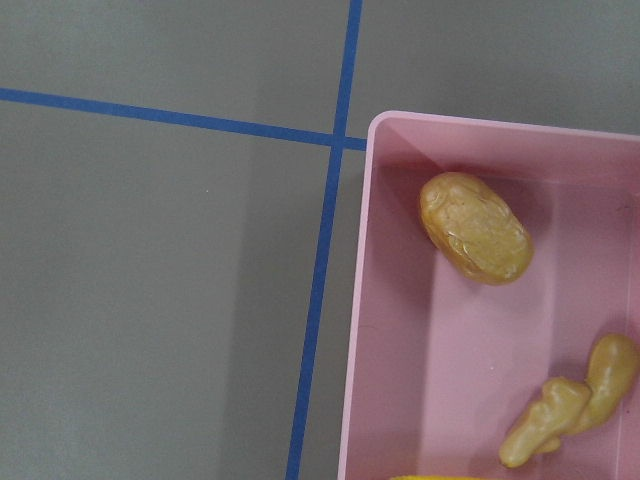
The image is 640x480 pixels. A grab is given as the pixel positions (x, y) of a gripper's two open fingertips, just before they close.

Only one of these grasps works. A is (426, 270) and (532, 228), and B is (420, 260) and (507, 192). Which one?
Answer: A

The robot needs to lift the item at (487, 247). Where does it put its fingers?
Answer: [[427, 271], [529, 222]]

